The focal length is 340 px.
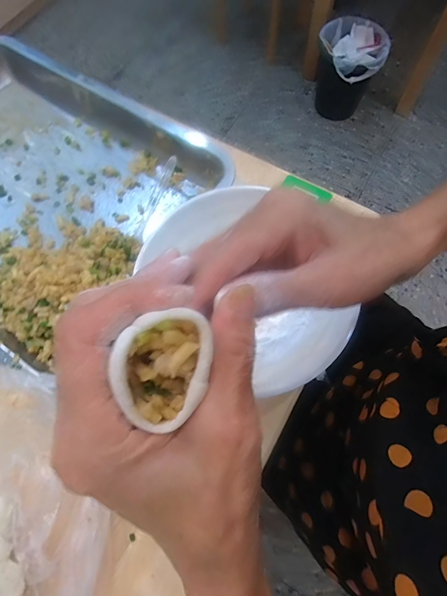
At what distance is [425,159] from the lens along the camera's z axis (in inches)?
50.05

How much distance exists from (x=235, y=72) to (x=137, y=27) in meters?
0.53

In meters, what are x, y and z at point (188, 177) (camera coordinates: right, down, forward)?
(-0.041, -0.143, 0.402)

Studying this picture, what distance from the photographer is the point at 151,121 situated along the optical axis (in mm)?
381

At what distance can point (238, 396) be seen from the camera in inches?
5.16

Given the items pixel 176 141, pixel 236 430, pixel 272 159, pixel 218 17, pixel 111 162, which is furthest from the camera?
pixel 218 17

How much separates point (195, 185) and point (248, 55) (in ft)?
4.81

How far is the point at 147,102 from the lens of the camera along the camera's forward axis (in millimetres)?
1382

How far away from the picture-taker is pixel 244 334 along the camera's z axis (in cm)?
14.1

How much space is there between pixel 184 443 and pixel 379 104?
1636mm

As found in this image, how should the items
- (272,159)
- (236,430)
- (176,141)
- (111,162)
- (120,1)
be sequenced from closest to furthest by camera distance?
(236,430) < (176,141) < (111,162) < (272,159) < (120,1)

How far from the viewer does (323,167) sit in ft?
4.18

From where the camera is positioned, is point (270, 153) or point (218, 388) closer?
point (218, 388)

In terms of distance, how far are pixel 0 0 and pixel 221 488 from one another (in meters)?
2.12

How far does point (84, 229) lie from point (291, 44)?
60.79 inches

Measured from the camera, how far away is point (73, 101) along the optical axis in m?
0.43

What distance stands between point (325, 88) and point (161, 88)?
682mm

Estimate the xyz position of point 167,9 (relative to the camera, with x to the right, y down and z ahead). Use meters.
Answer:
(-0.250, -1.310, 1.522)

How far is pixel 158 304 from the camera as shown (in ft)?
0.44

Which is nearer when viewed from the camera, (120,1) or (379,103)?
(379,103)

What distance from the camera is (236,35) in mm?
1495

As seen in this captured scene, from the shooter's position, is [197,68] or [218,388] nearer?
[218,388]

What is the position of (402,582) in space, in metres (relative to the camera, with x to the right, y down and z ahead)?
(0.097, 0.153, 0.181)
